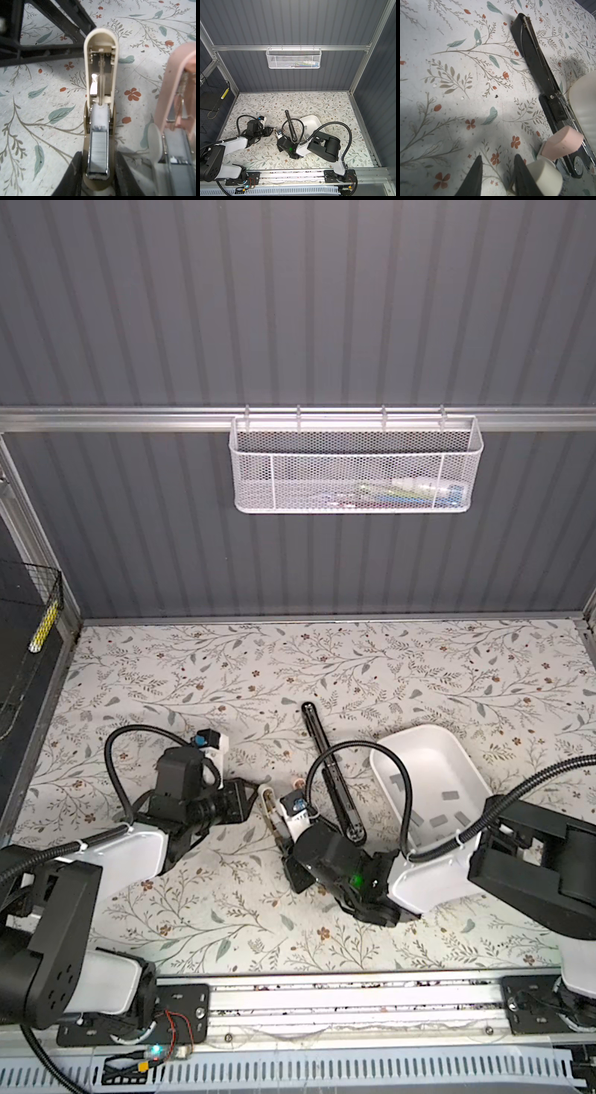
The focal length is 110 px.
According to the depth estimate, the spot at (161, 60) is fourteen centimetres from the camera.
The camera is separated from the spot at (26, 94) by fourteen centimetres.
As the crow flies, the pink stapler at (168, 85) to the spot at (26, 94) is fifteen centimetres.
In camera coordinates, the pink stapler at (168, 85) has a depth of seven centimetres.
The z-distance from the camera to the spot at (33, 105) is thirteen centimetres.
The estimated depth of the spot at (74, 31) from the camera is eleven centimetres.
